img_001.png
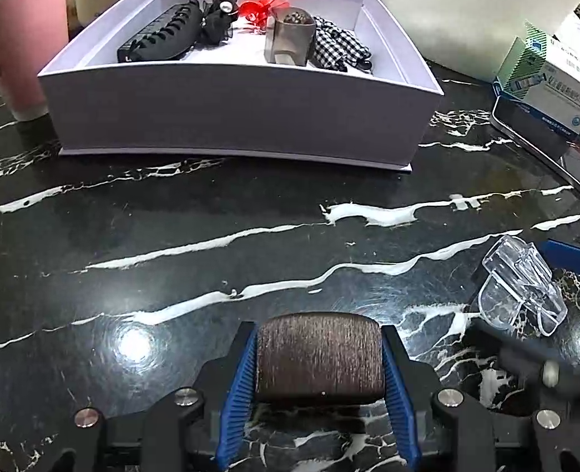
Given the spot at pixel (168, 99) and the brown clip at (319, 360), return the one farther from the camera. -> the spot at pixel (168, 99)
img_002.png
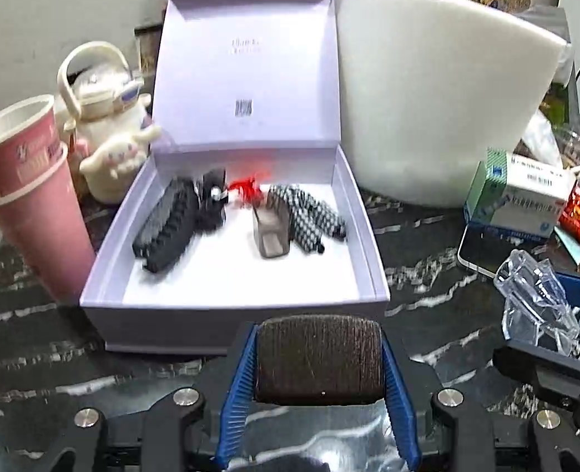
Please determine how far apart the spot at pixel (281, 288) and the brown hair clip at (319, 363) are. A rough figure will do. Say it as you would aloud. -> twenty centimetres
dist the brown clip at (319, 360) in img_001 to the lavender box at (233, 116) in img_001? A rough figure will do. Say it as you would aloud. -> thirteen centimetres
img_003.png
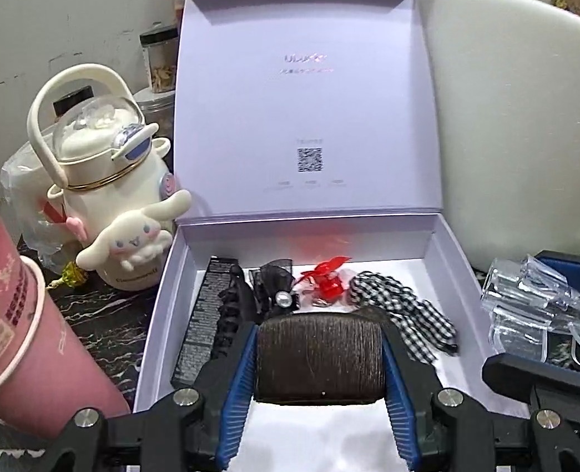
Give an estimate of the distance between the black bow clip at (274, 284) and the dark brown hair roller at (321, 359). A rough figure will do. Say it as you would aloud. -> fifteen centimetres
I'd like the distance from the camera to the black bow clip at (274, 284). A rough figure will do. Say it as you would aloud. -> twenty-four centimetres
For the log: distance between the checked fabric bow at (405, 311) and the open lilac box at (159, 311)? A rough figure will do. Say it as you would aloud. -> eighteen centimetres
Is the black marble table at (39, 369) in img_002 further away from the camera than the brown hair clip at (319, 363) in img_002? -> yep
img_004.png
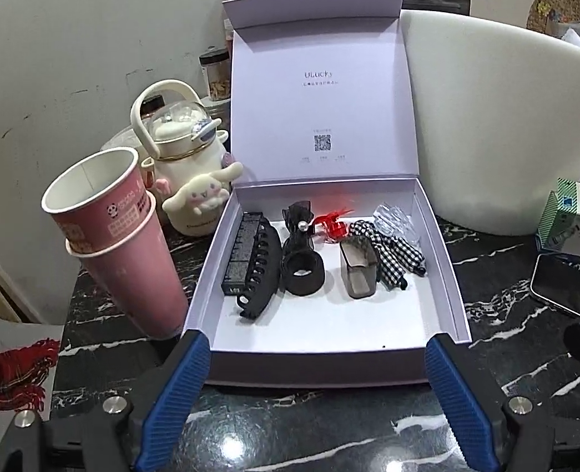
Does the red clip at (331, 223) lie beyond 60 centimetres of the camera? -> nope
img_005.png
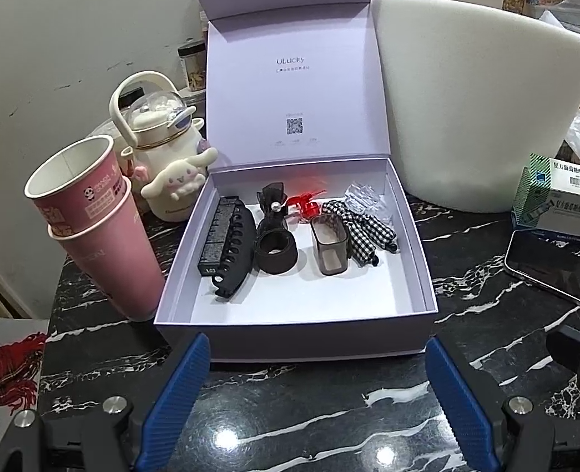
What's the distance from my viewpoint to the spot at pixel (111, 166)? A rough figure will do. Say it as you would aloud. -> twenty-four centimetres
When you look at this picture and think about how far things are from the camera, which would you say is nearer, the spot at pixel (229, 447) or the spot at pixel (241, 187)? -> the spot at pixel (229, 447)
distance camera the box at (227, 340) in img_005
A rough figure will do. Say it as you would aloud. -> twenty-six centimetres
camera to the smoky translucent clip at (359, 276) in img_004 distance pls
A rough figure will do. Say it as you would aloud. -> thirty-two centimetres
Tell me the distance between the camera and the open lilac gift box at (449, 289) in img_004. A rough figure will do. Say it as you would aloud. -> twenty-seven centimetres
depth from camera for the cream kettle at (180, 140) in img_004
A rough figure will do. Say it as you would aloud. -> thirty-five centimetres
